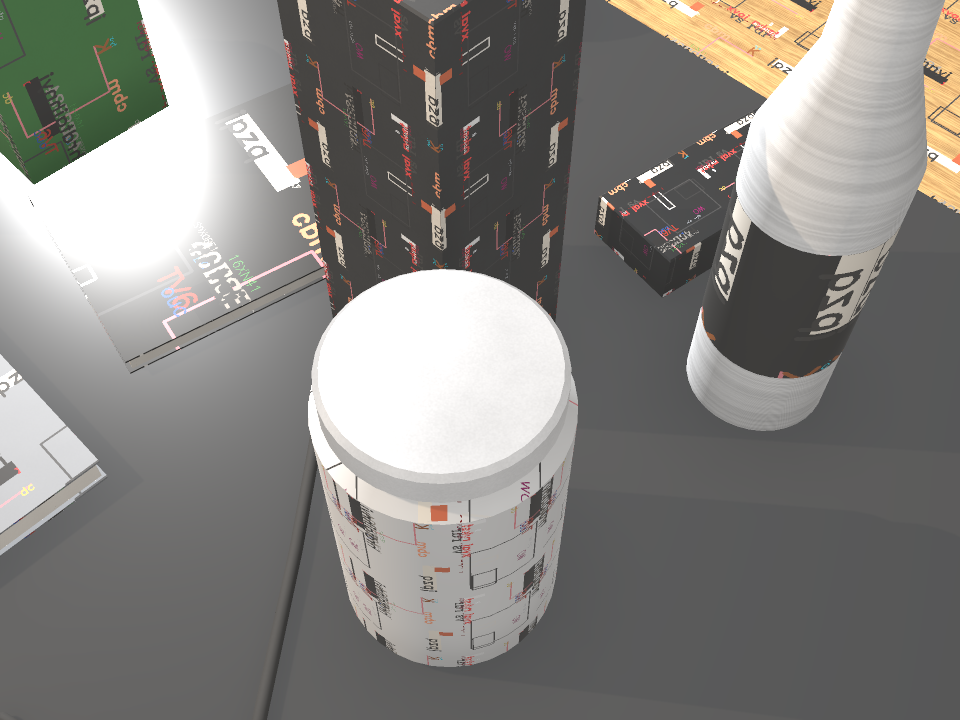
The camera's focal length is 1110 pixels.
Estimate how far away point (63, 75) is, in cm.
52.9
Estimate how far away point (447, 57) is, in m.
0.32
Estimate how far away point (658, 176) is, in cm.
52.4
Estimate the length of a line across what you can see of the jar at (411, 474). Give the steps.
Real span: about 7.7 cm
Edges: (324, 492), (574, 442)
Span in the image = sqrt((574 - 324)^2 + (492 - 442)^2) = 255 px
